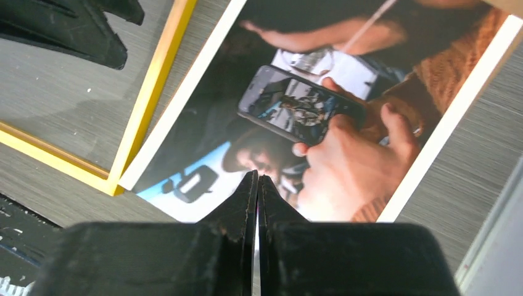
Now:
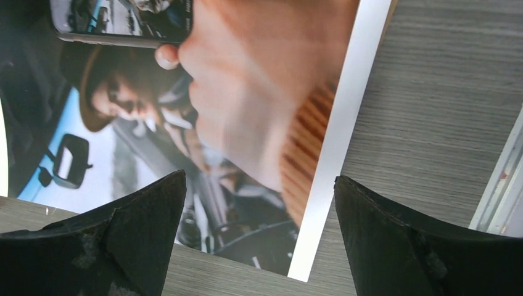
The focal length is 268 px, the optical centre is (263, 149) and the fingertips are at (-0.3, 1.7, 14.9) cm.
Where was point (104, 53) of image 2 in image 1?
[261, 132]
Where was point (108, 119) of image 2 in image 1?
[241, 168]
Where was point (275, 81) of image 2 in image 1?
[357, 186]
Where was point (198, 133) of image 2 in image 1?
[298, 198]
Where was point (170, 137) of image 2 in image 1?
[279, 194]
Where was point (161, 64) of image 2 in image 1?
[294, 151]
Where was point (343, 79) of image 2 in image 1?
[393, 198]
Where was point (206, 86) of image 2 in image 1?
[316, 174]
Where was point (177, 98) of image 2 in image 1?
[295, 173]
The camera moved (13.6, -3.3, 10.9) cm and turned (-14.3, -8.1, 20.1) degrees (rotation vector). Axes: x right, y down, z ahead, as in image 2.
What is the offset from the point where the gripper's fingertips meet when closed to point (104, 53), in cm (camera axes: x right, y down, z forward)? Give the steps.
Match in image 1: (261, 132)
Lens distortion: small
With the camera's turn undone = (261, 132) rotated by (14.3, 8.1, -20.1) degrees = (281, 58)
Disparity in x = 281 - 104 = 177 px
Pixels from centre = 281 - 263 = 18 px
Depth = (focal length × move right - pixels from centre × move ahead) / disparity = (268 × 13.6 - 18 × 10.9) / 177 = (3644.8 - 196.2) / 177 = 3448.6 / 177 = 19.5 cm
Right of the camera = (x - centre x) × depth / focal length = (104 - 263) × 19.5 / 268 = -11.6 cm
Down from the camera = (y - centre y) × depth / focal length = (53 - 149) × 19.5 / 268 = -7.0 cm
Offset = (right, down, depth) - fingertips = (-11.6, -7.0, 19.5) - (-0.3, 1.7, 14.9) = (-11.3, -8.7, 4.6) cm
Between the fingers? no
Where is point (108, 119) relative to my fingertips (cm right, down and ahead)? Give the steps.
Match in image 1: (241, 168)
Lens distortion: small
With the camera's turn undone = (241, 168) rotated by (14.3, 8.1, -20.1) degrees = (275, 102)
Disparity in x = 275 - 108 = 167 px
Pixels from centre = 275 - 263 = 12 px
Depth = (focal length × move right - pixels from centre × move ahead) / disparity = (268 × 13.6 - 12 × 10.9) / 167 = (3644.8 - 130.8) / 167 = 3514 / 167 = 21.0 cm
Right of the camera ≈ -12.3 cm
Down from the camera ≈ -2.3 cm
Offset = (right, down, depth) - fingertips = (-12.3, -2.3, 21.0) - (-0.3, 1.7, 14.9) = (-12.0, -4.0, 6.1) cm
Between the fingers? no
